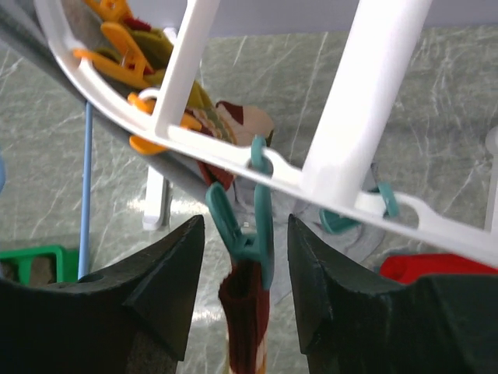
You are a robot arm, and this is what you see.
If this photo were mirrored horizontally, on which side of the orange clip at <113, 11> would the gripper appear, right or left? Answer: left
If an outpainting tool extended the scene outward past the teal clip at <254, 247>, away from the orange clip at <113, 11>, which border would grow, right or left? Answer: right
